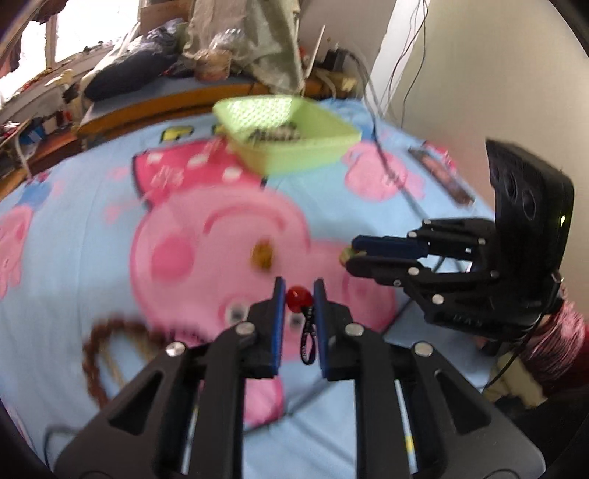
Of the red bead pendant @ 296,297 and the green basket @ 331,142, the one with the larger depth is the green basket.
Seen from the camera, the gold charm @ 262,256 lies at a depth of 19 cm.
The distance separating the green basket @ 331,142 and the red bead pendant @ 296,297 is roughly 19 cm.
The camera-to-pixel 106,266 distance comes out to 15 cm.
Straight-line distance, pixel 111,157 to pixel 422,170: 53 cm.
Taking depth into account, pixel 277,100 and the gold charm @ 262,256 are 28 cm apart.
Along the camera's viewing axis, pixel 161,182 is 23 cm out.
